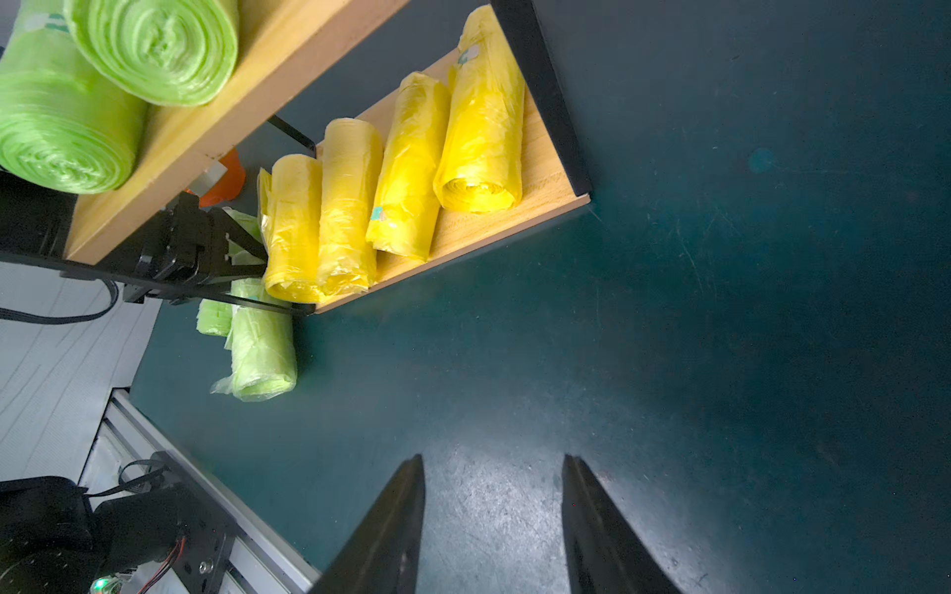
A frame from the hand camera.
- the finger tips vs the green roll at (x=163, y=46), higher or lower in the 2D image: lower
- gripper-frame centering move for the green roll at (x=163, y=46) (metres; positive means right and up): -0.12, 0.11
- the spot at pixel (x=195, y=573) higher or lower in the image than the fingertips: lower
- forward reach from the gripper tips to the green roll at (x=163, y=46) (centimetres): 8
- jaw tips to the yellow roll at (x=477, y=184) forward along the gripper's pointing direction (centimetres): 19
